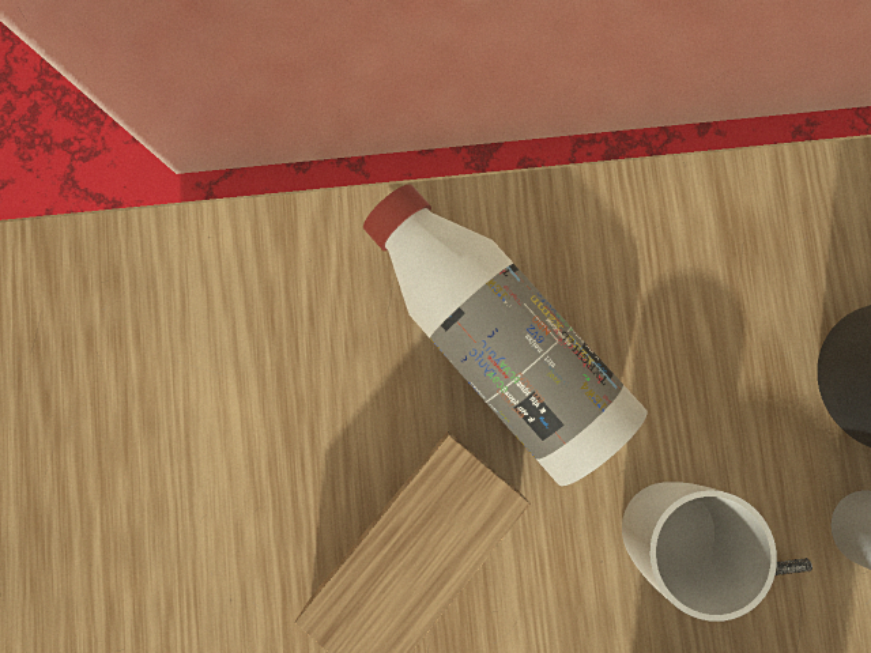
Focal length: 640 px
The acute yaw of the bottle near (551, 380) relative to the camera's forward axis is 40 degrees.
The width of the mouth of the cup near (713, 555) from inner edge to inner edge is 45 mm.
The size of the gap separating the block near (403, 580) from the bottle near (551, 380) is 15 mm.
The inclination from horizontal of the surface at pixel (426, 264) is 30 degrees.
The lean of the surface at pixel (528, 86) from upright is 0 degrees.
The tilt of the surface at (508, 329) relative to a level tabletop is 0 degrees.
